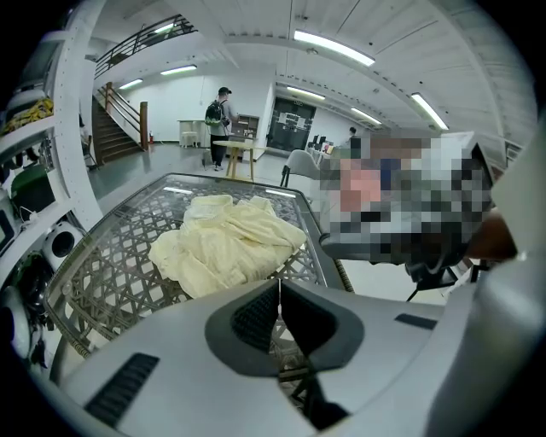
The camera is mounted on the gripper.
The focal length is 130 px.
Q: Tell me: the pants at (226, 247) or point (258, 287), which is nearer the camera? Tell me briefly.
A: Of the pants at (226, 247) and point (258, 287), the lower depth value goes to point (258, 287).
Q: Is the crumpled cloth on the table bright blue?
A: No, the crumpled cloth is pale yellow.
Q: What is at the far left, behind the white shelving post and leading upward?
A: A staircase.
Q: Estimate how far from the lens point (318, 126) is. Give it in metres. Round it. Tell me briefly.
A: The distance from the camera to point (318, 126) is 4.8 m.
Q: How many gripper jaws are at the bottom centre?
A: Two jaws.
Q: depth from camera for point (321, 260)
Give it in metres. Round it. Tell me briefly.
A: Measured from the camera, point (321, 260) is 0.3 m away.
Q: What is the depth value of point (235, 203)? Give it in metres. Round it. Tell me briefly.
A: Relative to the camera, point (235, 203) sits at a depth of 0.4 m.
